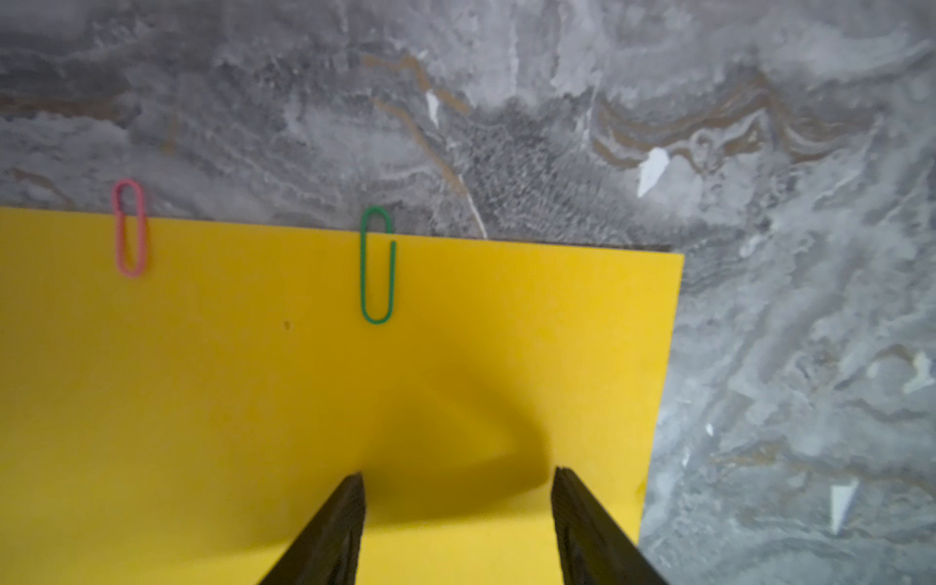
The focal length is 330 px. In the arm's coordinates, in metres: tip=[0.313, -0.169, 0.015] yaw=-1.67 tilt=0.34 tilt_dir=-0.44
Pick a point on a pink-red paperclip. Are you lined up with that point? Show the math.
Pink-red paperclip: at (129, 229)
Spot straight below the gripper: (459, 483)
Offset right in the image ~ -0.079 m
Offset up in the image ~ 0.068 m
Image right, in the arm's axes = (cos(yaw), sin(yaw)) = (cos(-1.67), sin(-1.67)) = (-0.099, -0.995)
Image up, in the arm's axes = (-sin(yaw), cos(yaw)) = (0.995, -0.099)
Move = offset right * image right + offset up * image up = -0.079 * (-0.099, -0.995) + 0.068 * (0.995, -0.099) = (0.075, 0.072) m
New position = tip + move = (0.313, -0.169) + (0.075, 0.072) = (0.388, -0.097) m
Distance to move = sqrt(0.075**2 + 0.072**2) = 0.104 m
Lined up (within 0.02 m)? 0.104 >= 0.02, so no
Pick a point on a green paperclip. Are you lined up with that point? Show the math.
Green paperclip: at (377, 263)
Spot straight below the gripper: (459, 483)
Offset right in the image ~ -0.021 m
Offset up in the image ~ 0.060 m
Image right, in the arm's axes = (cos(yaw), sin(yaw)) = (cos(-1.67), sin(-1.67)) = (-0.099, -0.995)
Image up, in the arm's axes = (-sin(yaw), cos(yaw)) = (0.995, -0.099)
Move = offset right * image right + offset up * image up = -0.021 * (-0.099, -0.995) + 0.060 * (0.995, -0.099) = (0.062, 0.015) m
New position = tip + move = (0.313, -0.169) + (0.062, 0.015) = (0.375, -0.154) m
Distance to move = sqrt(0.062**2 + 0.015**2) = 0.064 m
Lined up (within 0.02 m)? 0.064 >= 0.02, so no
